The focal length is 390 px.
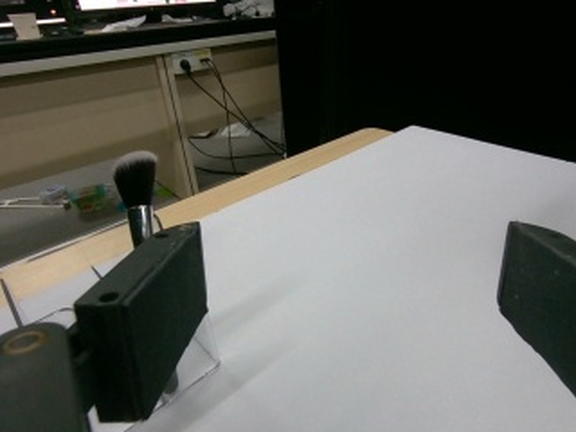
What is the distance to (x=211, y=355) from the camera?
28.8 centimetres

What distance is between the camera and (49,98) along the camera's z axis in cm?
134.1

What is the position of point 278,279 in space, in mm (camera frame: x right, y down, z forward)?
(-8, 60, 372)

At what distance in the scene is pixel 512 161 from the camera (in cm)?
44.3

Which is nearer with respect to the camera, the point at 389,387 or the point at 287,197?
the point at 389,387

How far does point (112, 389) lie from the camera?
2.75 inches

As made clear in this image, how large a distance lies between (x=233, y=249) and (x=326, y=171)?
0.184 meters

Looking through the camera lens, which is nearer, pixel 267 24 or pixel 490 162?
pixel 490 162

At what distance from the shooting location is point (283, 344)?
0.997 ft

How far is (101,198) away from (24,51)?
53.0cm

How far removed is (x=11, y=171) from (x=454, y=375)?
1518mm

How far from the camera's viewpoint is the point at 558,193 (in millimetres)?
368

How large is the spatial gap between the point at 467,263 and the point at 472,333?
0.077 m

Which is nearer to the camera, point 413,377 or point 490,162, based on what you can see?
point 413,377

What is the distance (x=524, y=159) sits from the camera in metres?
0.438

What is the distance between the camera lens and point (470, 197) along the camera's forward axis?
40.5 centimetres

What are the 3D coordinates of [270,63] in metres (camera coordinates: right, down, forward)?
(-0.074, -0.695, 1.798)

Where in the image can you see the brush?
[135,184]
